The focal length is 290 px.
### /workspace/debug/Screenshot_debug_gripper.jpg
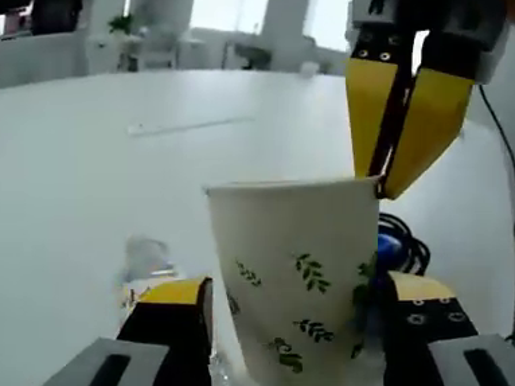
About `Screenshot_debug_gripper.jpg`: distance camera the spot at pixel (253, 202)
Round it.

Approximately 8 centimeters.

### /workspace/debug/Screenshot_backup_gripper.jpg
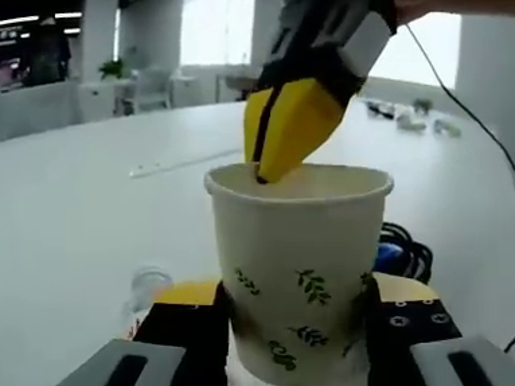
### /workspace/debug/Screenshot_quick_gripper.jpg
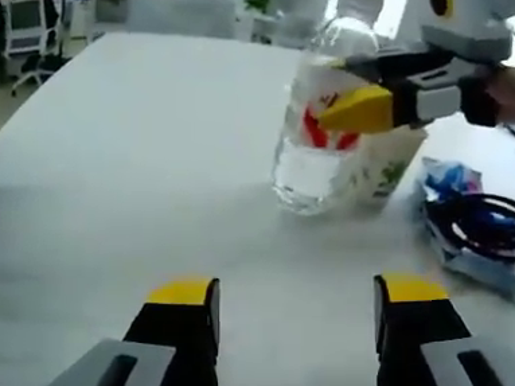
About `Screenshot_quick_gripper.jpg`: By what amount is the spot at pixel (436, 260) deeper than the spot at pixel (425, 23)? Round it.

Depth difference is 3 centimeters.

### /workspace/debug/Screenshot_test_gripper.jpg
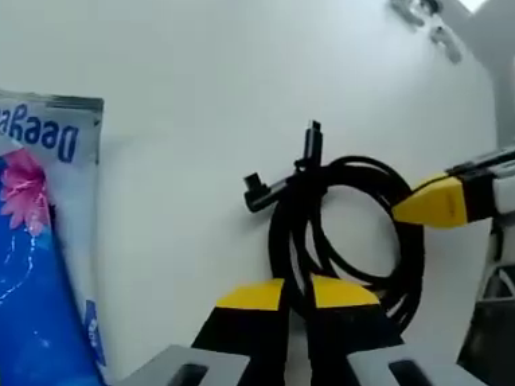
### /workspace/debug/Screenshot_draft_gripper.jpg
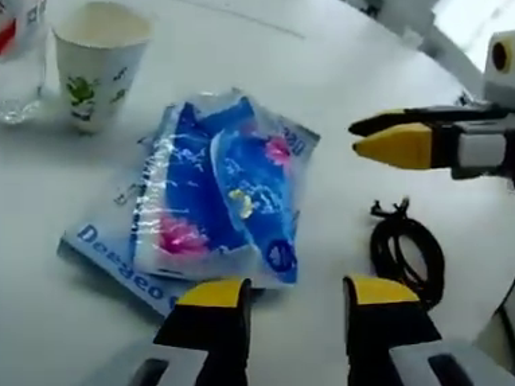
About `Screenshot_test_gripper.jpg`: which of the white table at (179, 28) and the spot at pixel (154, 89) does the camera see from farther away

It's the white table at (179, 28).

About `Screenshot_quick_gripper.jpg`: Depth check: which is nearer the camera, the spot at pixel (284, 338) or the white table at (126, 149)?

Closer: the spot at pixel (284, 338)

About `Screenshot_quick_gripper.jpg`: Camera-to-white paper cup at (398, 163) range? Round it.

Estimated at 22 centimeters.

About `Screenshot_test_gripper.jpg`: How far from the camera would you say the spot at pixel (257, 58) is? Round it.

21 centimeters, roughly.

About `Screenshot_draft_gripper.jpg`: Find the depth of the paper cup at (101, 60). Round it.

Roughly 14 centimeters from the viewpoint.

